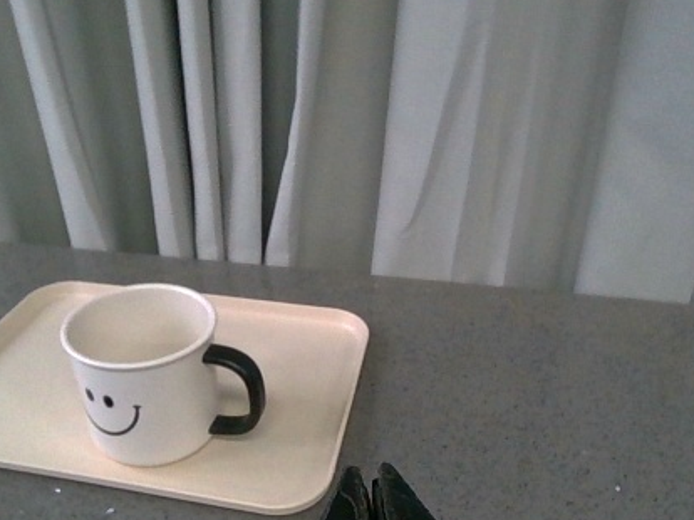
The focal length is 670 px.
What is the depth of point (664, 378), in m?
0.515
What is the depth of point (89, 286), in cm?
62.2
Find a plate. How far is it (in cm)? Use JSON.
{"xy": [4, 406], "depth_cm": 48.5}
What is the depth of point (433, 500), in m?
0.410
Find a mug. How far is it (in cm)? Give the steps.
Location: (138, 344)
Endpoints: (136, 285), (192, 454)
Apparent span = √((192 − 136)² + (454 − 285)²) = 178 px
Physical span ≈ 11.9 cm
Distance from the camera = focal length × physical span ÷ apparent span = 670 × 11.9 ÷ 178 = 44.8 cm
